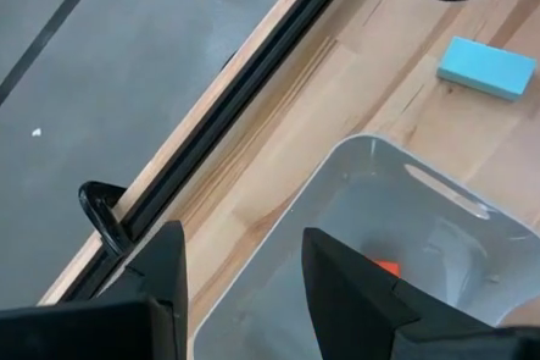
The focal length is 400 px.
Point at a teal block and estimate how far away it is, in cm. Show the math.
Position in the image: (491, 70)
Edge pixels: (480, 89), (493, 47)
Span in pixels = √((493 - 480)² + (89 - 47)²) = 44 px
True span ≈ 3.3 cm
Depth = focal length × true span / span in pixels = 400 × 3.3 / 44 = 30.0 cm
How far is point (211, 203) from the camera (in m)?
0.36
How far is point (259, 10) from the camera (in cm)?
136.8
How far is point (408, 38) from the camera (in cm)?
33.1
